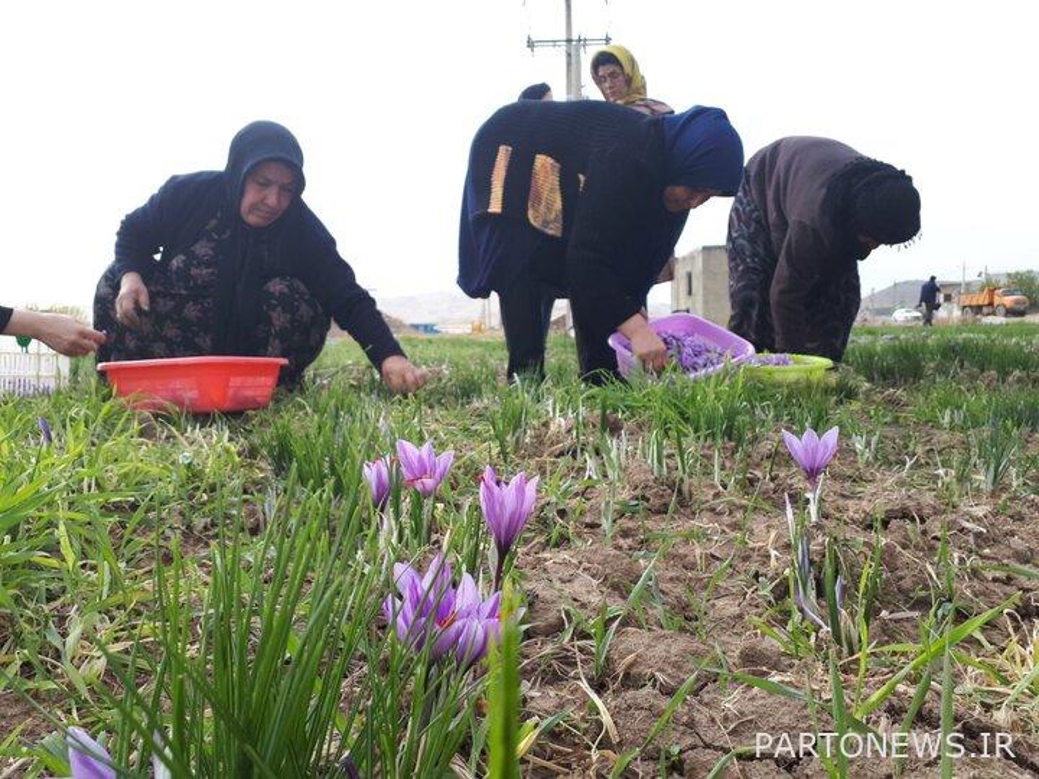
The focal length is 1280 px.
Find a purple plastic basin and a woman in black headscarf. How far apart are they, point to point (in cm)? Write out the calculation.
Purple plastic basin: at (686, 329), depth ≈ 387.0 cm
Woman in black headscarf: at (238, 271), depth ≈ 351.9 cm
Difference in the image plane ≈ 128.1 cm
Depth difference = 387.0 − 351.9 = 35.1 cm
Total distance = √(difference in the image plane² + depth difference²) = √(128.1² + 35.1²) = 132.8 cm
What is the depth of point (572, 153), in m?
3.562
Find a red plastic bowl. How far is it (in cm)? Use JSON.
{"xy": [195, 383], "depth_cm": 290.0}
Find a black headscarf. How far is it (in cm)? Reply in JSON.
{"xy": [251, 240], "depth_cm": 353.5}
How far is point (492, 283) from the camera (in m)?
3.737
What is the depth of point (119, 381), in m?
2.922
